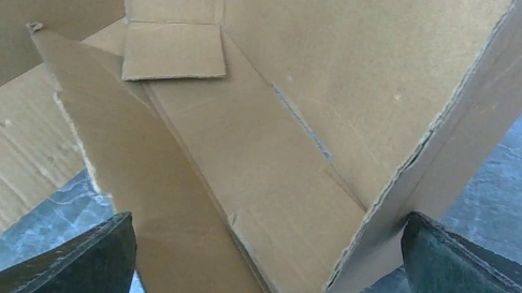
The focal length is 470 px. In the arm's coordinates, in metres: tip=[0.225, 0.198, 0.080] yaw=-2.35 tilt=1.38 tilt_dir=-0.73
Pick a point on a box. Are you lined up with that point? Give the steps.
Box: at (343, 41)
Going straight down, the gripper lands at: (284, 247)
Gap right in the picture ~ 0.029 m
Gap up in the picture ~ 0.071 m
Picture right, in the arm's axes = (cos(yaw), sin(yaw)) = (cos(-2.35), sin(-2.35)) = (-0.703, -0.711)
Picture up, in the arm's axes = (-sin(yaw), cos(yaw)) = (0.711, -0.703)
Move = gap right * picture right + gap up * picture up = 0.029 * (-0.703, -0.711) + 0.071 * (0.711, -0.703) = (0.030, -0.071) m
New position = tip + move = (0.225, 0.198) + (0.030, -0.071) = (0.255, 0.127) m
Distance to move = sqrt(0.030**2 + (-0.071)**2) = 0.077 m
Lined up (within 0.02 m)? 0.077 >= 0.02, so no
